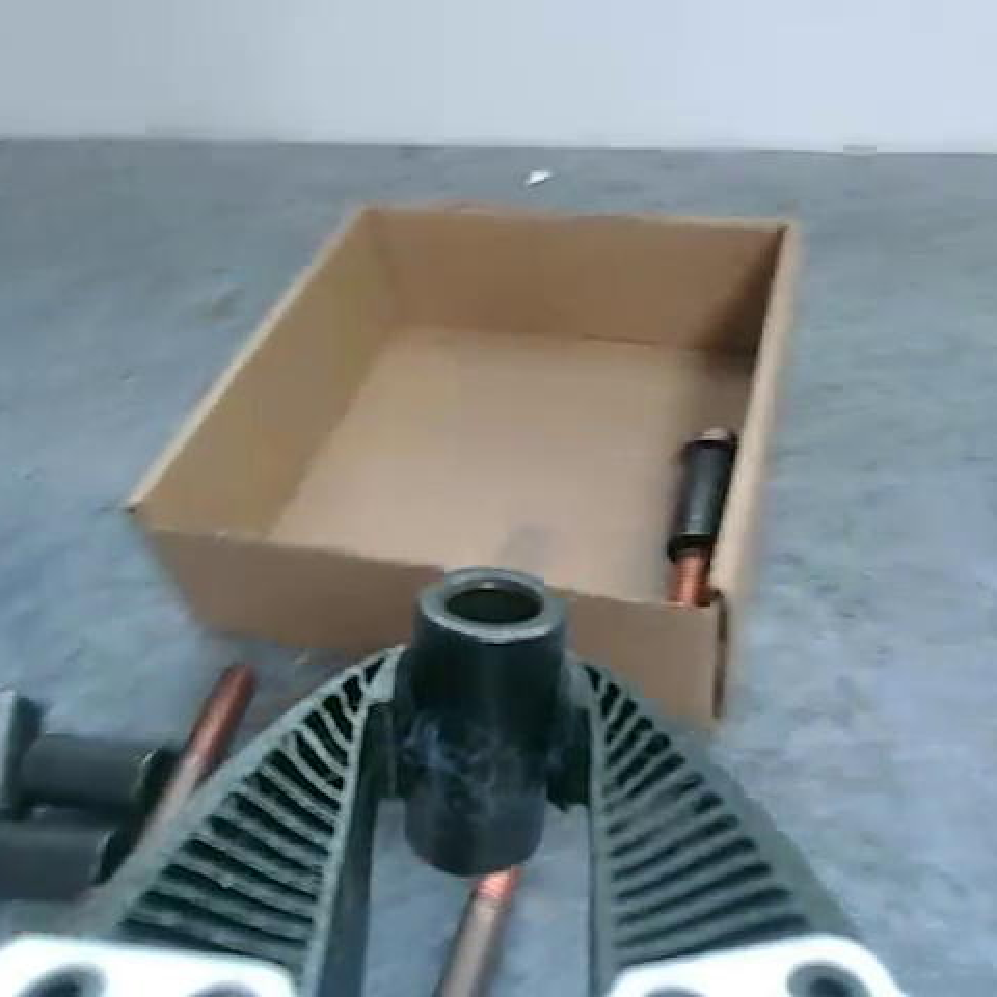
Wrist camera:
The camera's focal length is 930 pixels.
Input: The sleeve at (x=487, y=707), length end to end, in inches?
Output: Around 1.5 in.
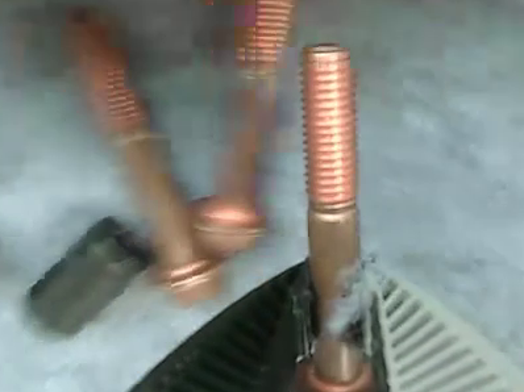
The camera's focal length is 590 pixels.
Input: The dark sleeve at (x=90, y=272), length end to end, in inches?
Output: Around 1.4 in.
